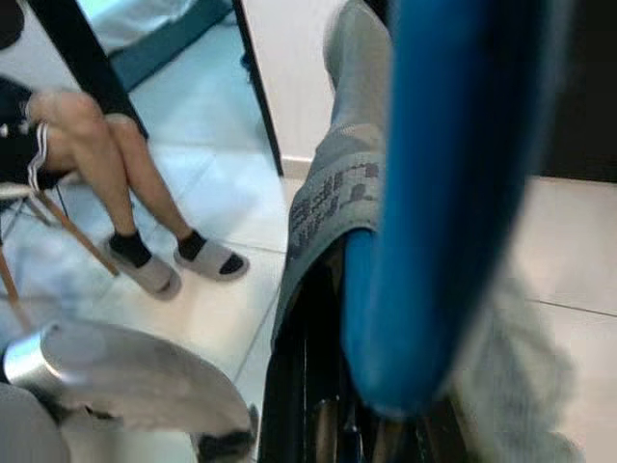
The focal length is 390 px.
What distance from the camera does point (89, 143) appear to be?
0.92m

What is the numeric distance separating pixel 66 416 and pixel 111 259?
81.9 cm

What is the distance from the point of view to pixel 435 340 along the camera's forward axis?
88 mm

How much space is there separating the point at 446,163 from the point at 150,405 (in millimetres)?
433

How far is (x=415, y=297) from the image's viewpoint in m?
0.07

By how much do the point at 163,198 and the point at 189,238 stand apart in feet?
0.48

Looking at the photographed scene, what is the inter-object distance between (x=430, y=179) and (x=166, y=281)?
1137 mm

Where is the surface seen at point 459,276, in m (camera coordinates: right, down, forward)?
(0.028, 0.010, 0.072)

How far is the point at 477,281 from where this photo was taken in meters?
0.09

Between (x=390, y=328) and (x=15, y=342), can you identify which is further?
(x=15, y=342)

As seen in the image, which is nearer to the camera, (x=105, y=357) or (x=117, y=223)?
(x=105, y=357)

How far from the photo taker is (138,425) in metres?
0.41

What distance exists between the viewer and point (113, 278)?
1.24m

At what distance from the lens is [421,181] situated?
0.07m

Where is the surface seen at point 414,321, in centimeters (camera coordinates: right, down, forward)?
(2.2, 2.1, 8.4)

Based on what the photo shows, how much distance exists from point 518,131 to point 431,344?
1.92 inches

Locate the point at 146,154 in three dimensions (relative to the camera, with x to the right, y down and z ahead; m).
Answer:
(-0.433, -0.181, 1.025)

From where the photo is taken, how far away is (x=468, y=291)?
8.3 cm

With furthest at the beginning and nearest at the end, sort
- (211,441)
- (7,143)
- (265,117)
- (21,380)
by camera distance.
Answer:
1. (265,117)
2. (7,143)
3. (211,441)
4. (21,380)

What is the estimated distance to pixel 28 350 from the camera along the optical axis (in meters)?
0.34

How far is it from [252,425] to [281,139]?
3.097 feet

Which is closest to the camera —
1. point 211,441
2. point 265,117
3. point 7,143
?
point 211,441

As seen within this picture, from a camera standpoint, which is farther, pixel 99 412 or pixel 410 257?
pixel 99 412
